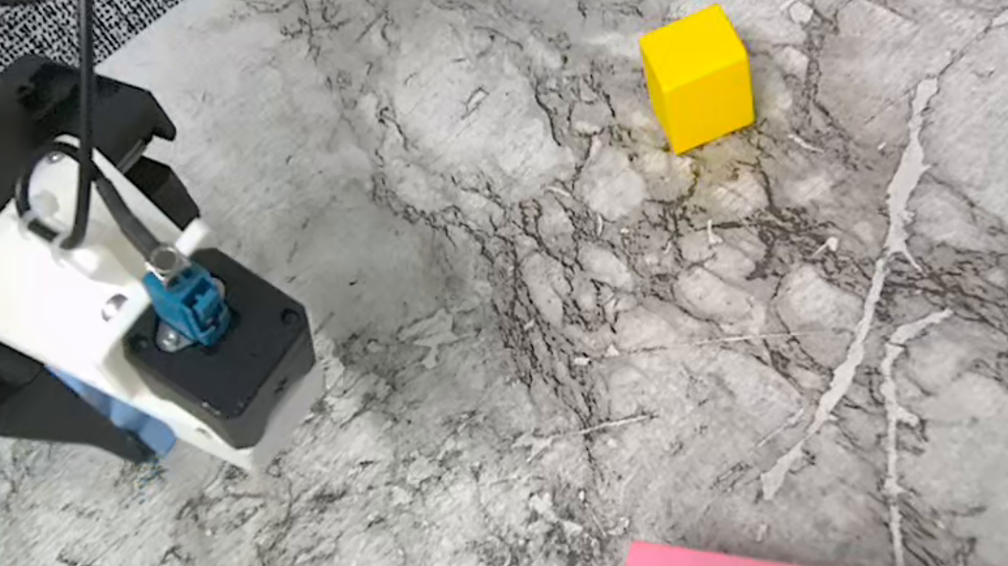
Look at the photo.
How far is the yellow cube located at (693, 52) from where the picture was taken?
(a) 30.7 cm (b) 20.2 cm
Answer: a
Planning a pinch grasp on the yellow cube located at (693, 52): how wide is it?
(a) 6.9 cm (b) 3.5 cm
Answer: b
